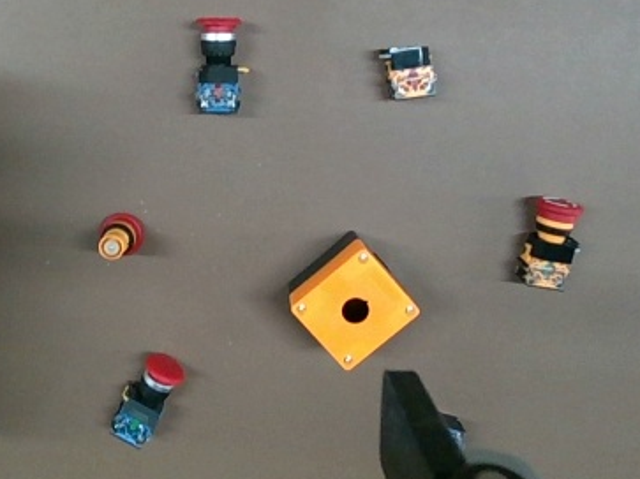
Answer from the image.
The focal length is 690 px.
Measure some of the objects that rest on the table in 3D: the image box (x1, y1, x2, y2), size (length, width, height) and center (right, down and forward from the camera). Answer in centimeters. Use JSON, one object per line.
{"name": "small toy figure", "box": [99, 211, 145, 261], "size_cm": [3.5, 2.9, 4.5], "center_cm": [-16.9, -0.4, 56.8]}
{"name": "small toy figure", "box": [517, 197, 584, 291], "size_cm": [7.5, 3.9, 2.8], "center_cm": [19.3, 0.0, 61.2]}
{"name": "small toy figure", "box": [111, 352, 185, 447], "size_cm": [8.1, 3.9, 2.9], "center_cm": [-15.5, 14.0, 61.5]}

